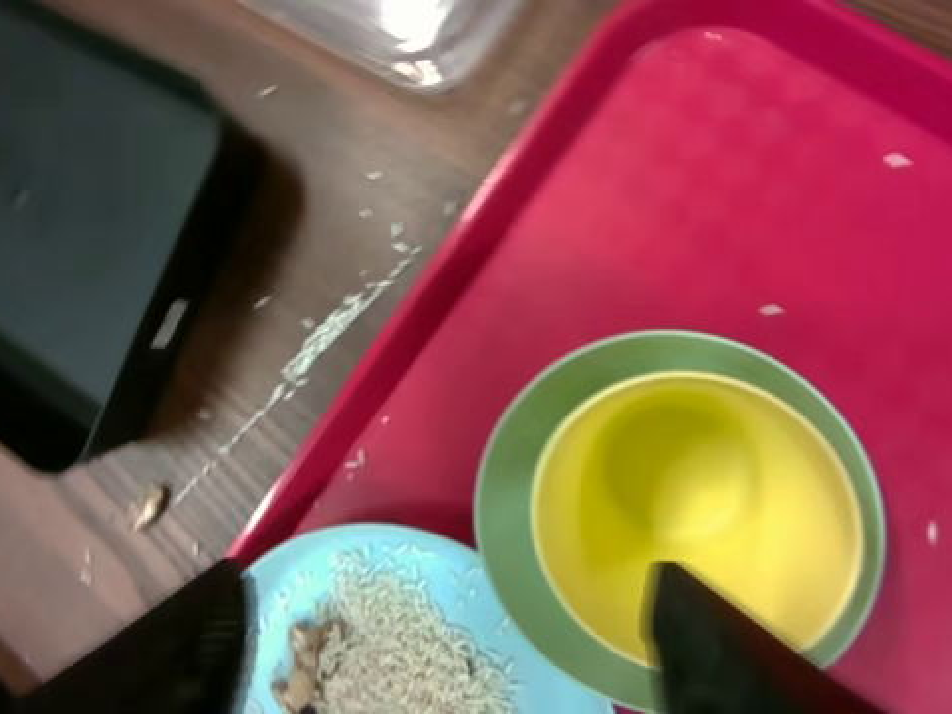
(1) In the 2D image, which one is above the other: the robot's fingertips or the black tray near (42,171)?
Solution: The black tray near (42,171).
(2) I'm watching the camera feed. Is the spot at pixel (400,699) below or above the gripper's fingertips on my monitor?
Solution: Below.
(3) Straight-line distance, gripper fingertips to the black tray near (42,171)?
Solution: 0.337m.
